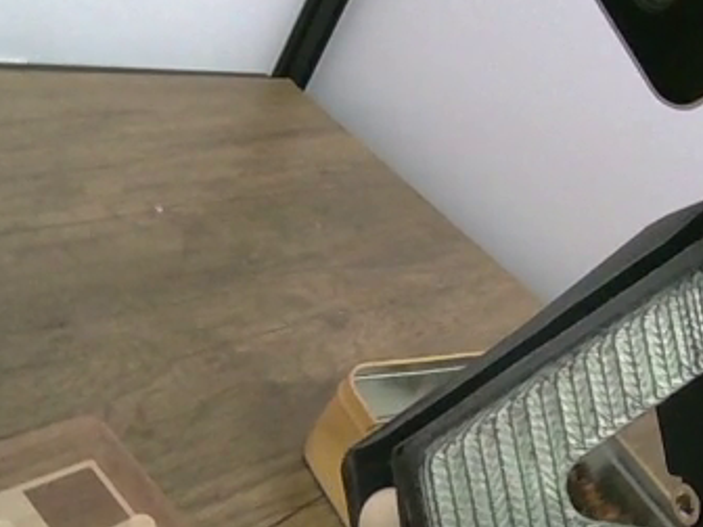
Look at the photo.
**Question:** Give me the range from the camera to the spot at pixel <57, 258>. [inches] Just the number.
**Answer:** 19.1

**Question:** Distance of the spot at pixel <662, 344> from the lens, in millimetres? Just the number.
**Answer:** 79

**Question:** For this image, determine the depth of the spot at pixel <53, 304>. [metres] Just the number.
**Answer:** 0.454

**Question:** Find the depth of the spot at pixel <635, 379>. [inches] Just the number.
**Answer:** 3.1

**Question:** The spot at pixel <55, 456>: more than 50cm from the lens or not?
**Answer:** no

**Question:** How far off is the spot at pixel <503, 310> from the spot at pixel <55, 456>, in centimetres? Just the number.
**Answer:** 43.3

